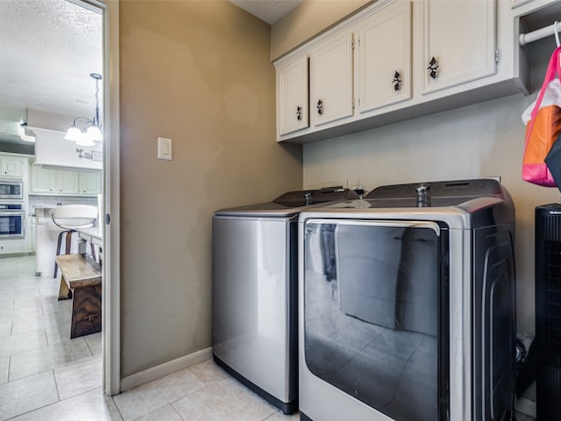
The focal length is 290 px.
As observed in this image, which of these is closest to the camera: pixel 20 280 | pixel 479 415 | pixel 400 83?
pixel 479 415

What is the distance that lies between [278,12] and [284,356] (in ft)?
7.35

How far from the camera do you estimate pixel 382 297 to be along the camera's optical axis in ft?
3.24

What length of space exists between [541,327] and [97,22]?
10.9 feet

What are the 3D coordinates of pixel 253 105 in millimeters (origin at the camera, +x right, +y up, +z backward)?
(-194, 769, -2116)

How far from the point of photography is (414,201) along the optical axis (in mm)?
1135

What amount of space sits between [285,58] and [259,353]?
1981 mm

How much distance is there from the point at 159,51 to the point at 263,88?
756 mm

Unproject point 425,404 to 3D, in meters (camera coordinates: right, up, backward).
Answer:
(0.46, -0.62, -0.90)

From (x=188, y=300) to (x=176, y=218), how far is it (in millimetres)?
513

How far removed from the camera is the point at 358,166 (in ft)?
6.57

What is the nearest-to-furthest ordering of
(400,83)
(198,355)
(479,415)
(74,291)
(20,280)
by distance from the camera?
(479,415) < (400,83) < (198,355) < (74,291) < (20,280)

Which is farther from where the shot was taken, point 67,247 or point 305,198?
point 67,247

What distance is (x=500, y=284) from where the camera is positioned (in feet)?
3.31

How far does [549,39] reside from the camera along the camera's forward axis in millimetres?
1242

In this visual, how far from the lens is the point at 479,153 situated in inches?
57.2

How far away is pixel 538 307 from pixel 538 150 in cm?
63

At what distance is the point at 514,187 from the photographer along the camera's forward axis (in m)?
1.35

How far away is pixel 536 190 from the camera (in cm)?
129

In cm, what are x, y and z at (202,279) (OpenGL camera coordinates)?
(-50, -44, -185)

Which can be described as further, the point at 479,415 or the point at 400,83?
the point at 400,83

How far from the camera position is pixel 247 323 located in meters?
1.51
